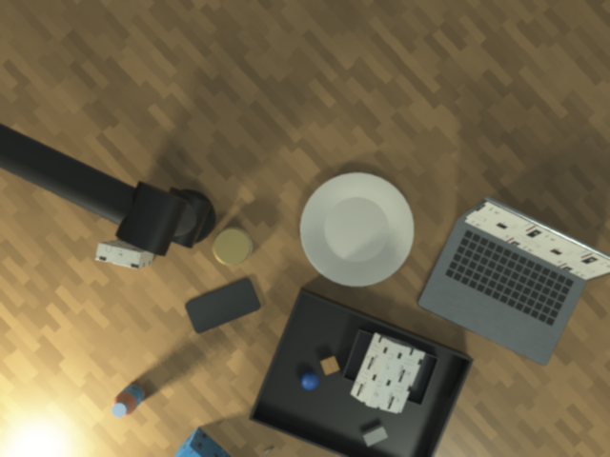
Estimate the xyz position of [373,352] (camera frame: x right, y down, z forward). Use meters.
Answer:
(0.146, 0.267, 1.854)

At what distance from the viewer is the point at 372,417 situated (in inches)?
75.78

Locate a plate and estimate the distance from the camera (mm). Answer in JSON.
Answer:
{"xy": [356, 229], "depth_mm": 1914}

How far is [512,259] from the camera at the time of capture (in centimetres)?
190.7

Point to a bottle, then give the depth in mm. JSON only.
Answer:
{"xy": [128, 400], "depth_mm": 1804}

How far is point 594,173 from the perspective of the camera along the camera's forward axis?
75.40 inches

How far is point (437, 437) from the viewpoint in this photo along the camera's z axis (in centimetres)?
186.6

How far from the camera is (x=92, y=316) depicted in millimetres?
1923

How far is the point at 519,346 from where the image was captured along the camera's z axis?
1.912 meters

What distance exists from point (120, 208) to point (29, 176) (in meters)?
0.180

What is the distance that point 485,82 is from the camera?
1.911 meters

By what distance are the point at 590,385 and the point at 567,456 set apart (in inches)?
6.61

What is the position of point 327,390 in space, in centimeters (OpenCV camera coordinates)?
(5.0, 36.2, 192.4)

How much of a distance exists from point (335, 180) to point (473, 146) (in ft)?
1.033

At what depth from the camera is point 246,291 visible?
1913 millimetres

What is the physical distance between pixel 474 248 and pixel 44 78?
1.022m
